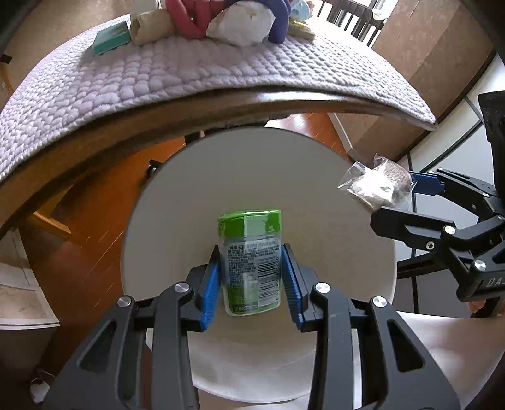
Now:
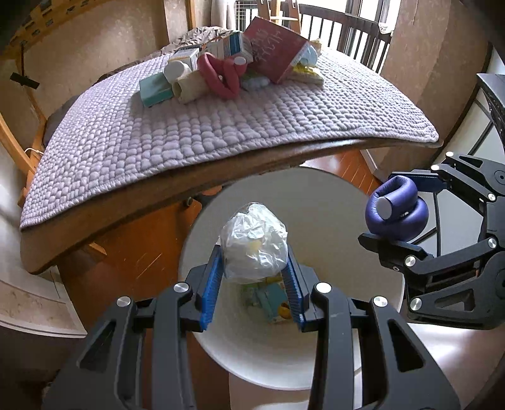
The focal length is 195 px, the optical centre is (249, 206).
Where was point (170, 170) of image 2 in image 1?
[101, 118]
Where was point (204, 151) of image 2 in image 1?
[148, 91]
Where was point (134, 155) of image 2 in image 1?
[65, 107]
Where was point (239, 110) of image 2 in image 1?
[207, 50]
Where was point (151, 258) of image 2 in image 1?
[114, 235]
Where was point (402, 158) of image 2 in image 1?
[379, 140]
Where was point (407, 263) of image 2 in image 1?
moved
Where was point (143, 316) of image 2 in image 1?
on the gripper
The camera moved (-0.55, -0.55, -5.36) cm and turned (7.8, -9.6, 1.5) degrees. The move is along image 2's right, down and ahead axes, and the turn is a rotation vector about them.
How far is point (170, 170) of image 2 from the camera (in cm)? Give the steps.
In image 1: (101, 118)
Lens distortion: too large to triangulate
Depth ≈ 15.0 cm
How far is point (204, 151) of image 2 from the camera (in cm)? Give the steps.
In image 1: (148, 91)
Lens distortion: too large to triangulate
Depth ≈ 15.5 cm
